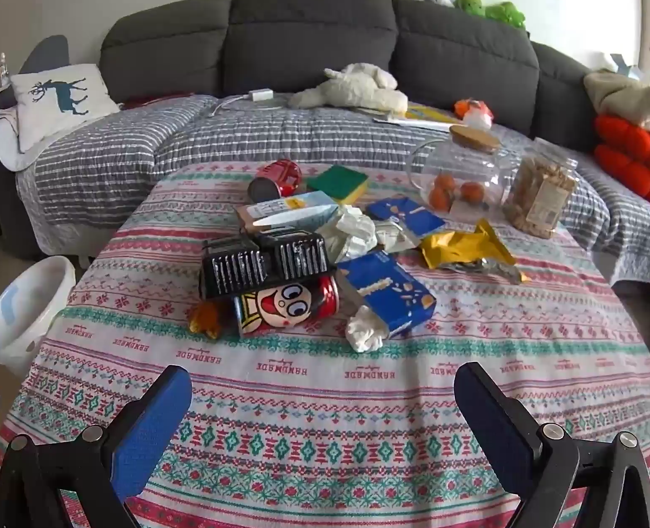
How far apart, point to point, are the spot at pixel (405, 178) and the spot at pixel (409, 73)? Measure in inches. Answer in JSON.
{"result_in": 27.7}
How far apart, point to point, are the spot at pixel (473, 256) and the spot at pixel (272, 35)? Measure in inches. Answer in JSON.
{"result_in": 38.1}
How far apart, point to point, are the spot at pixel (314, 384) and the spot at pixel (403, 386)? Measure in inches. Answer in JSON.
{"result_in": 2.7}
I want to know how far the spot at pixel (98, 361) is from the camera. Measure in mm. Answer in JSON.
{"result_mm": 207}
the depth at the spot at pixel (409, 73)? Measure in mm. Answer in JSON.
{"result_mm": 901}
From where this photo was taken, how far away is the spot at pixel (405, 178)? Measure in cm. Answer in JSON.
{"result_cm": 49.3}
